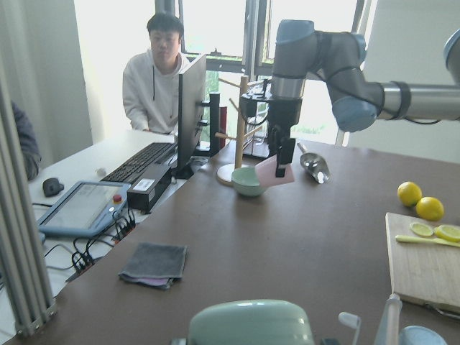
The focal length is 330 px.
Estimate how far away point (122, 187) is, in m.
1.174
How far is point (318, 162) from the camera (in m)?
1.183
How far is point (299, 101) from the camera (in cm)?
72.7
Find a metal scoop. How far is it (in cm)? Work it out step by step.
Position in the image: (313, 163)
Edge pixels: (304, 169), (318, 155)
Size in pixels = √((318 - 304)² + (169 - 155)²) = 20 px
Actual size ≈ 7.2 cm
Distance = focal length × actual size / size in pixels = 330 × 7.2 / 20 = 118.8 cm
